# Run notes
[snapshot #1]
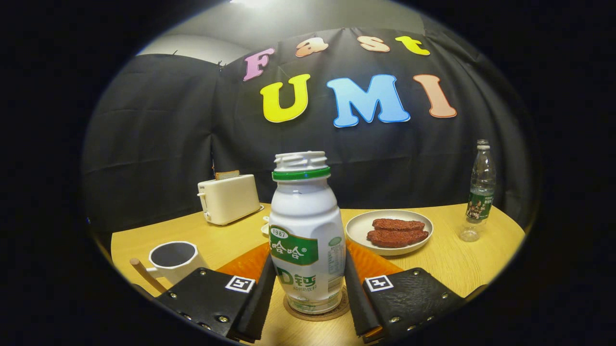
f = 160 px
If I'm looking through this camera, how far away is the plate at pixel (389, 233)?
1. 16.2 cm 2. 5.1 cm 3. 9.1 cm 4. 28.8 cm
4
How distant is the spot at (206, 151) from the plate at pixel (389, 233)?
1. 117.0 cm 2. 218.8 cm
1
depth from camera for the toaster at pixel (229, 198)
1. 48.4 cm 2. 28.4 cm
1
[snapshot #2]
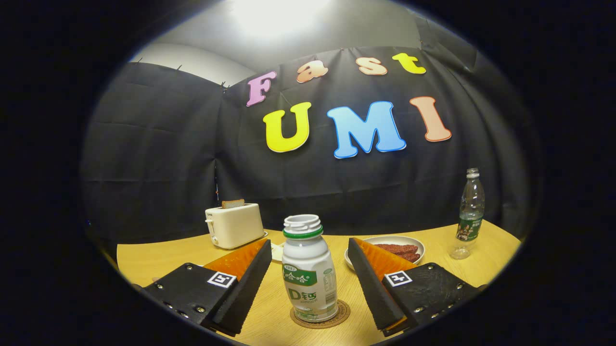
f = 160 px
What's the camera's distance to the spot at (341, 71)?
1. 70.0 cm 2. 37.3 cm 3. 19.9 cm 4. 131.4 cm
1
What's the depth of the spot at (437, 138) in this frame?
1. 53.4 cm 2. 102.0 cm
1
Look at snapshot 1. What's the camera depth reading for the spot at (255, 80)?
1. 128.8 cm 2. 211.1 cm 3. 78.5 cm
3
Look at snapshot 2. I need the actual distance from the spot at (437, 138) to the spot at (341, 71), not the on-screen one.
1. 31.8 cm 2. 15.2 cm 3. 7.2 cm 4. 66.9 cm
4
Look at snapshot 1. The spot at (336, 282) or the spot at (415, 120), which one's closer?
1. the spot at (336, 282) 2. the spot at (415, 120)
1
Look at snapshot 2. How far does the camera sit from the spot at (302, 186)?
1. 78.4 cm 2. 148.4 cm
1
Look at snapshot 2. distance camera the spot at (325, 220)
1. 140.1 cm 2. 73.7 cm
2
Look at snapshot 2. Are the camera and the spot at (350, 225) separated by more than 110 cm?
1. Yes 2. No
2
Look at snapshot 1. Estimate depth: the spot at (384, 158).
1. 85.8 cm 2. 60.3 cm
2
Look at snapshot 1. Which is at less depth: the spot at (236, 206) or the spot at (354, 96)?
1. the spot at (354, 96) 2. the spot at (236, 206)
2
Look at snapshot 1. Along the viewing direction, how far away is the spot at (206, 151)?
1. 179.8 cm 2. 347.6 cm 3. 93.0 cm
3
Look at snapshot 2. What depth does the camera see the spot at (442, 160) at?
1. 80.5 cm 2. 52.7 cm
2
